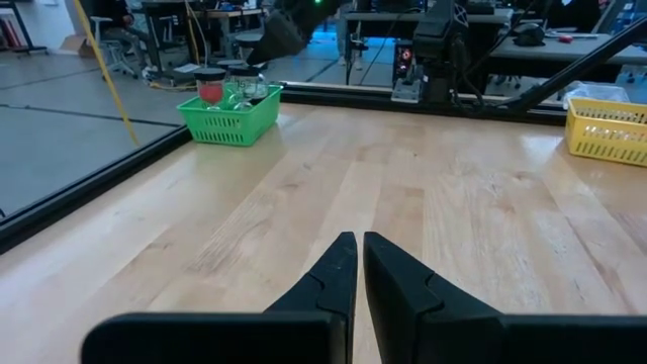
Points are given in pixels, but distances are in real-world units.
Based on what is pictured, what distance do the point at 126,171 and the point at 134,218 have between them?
0.338 ft

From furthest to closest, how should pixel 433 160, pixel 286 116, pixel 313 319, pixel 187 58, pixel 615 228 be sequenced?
pixel 187 58
pixel 286 116
pixel 433 160
pixel 615 228
pixel 313 319

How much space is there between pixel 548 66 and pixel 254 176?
0.82 m

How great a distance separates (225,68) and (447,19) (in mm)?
374

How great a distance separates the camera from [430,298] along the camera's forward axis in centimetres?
6.3

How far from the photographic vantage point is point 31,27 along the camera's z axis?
4.49 meters

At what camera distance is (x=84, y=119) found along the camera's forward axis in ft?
9.66

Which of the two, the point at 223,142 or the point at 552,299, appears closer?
the point at 552,299

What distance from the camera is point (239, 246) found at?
0.949 ft

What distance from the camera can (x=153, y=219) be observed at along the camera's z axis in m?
0.32

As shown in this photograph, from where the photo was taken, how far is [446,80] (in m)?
0.60

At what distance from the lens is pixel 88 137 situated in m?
2.60

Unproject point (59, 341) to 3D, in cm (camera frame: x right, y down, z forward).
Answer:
(-17.1, 10.0, 20.8)

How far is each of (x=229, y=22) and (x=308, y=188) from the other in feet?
14.26

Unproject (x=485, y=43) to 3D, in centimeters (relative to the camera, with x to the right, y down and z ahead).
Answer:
(41.3, -36.6, 84.0)

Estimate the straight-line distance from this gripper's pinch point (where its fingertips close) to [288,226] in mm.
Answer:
210

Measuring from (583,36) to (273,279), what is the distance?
1.24 metres

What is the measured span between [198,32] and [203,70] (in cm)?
395.5

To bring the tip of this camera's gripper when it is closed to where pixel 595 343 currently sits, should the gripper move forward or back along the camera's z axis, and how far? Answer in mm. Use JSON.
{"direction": "back", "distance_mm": 74}

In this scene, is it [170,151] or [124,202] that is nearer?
[124,202]

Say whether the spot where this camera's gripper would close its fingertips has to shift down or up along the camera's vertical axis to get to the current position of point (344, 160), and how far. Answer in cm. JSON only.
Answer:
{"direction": "up", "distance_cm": 5.3}

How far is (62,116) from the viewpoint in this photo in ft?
9.91

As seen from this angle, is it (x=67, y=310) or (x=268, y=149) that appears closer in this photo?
(x=67, y=310)

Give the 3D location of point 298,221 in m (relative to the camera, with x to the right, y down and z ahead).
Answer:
(-0.026, 0.036, 0.320)

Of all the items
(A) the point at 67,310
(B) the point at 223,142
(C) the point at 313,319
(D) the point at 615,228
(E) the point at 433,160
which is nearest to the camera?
(C) the point at 313,319

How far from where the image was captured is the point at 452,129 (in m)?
0.54

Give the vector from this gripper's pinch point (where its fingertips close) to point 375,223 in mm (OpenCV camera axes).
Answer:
(38, 18, 209)
